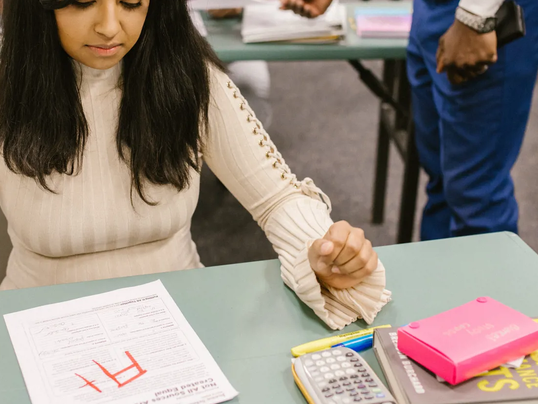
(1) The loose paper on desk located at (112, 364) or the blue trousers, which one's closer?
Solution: Closer: the loose paper on desk
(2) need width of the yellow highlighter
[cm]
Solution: Around 1.2 centimeters, I'd say.
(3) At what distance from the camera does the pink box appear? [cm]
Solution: Roughly 114.1 centimeters.
